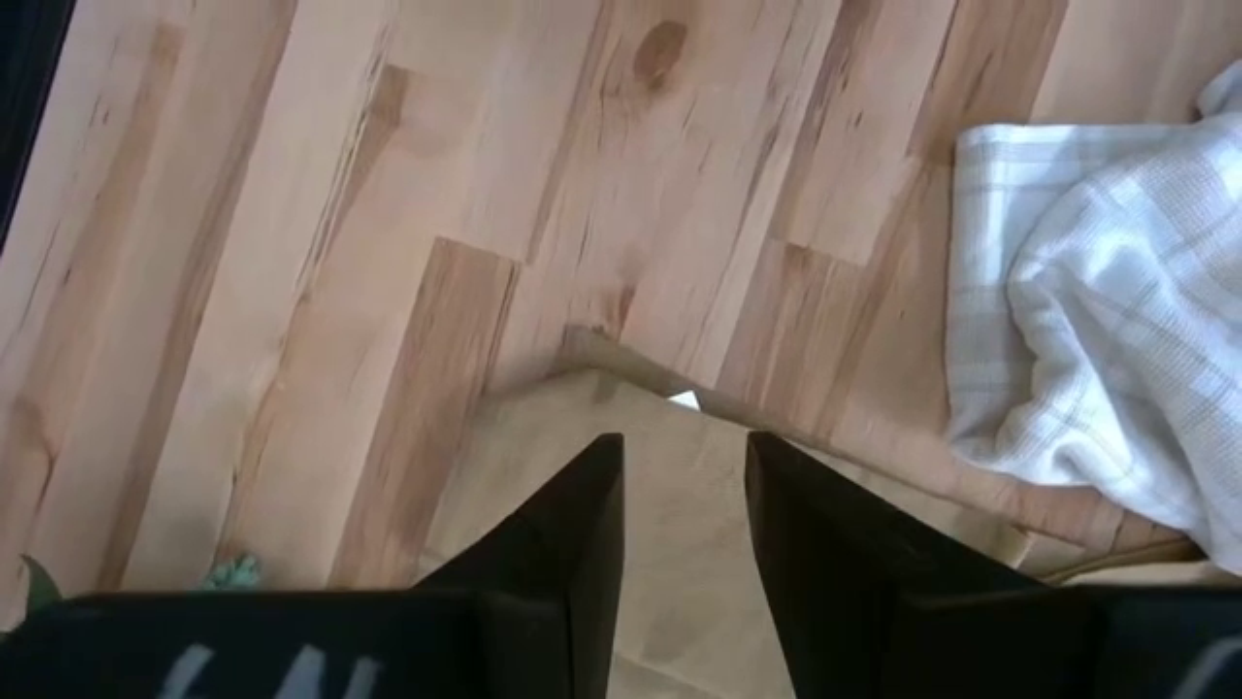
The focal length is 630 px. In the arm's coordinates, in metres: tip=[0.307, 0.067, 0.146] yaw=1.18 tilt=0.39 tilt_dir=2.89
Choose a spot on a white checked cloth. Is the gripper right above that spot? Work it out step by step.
White checked cloth: at (1140, 200)
Where the gripper would land: (679, 405)
Offset right in the image: about 0.175 m
Offset up in the image: about 0.080 m
Image right, in the arm's axes = (cos(yaw), sin(yaw)) = (cos(1.18), sin(1.18)) = (0.381, 0.925)
Image up, in the arm's axes = (-sin(yaw), cos(yaw)) = (-0.925, 0.381)
Move = offset right * image right + offset up * image up = 0.175 * (0.381, 0.925) + 0.080 * (-0.925, 0.381) = (-0.007, 0.192) m
Target = tip + move = (0.307, 0.067) + (-0.007, 0.192) = (0.300, 0.259) m
Distance to move = sqrt((-0.007)^2 + 0.192^2) = 0.192 m
Lined up (within 0.02 m)? 0.192 >= 0.02, so no
